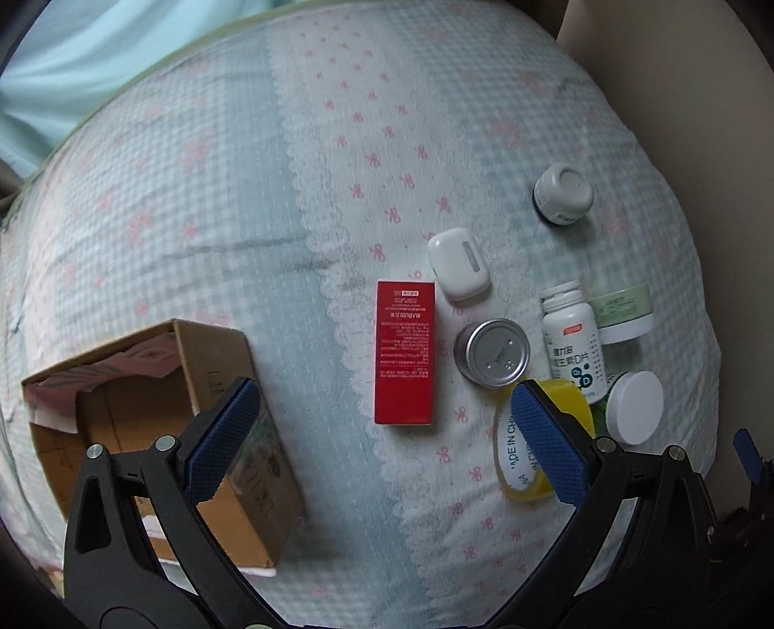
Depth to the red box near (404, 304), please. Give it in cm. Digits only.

20.7

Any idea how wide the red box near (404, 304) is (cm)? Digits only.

4.0

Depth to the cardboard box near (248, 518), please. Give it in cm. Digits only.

12.3

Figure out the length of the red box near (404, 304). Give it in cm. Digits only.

10.1

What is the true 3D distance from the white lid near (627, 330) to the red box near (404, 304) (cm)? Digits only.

19.3

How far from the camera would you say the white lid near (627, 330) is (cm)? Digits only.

18.9

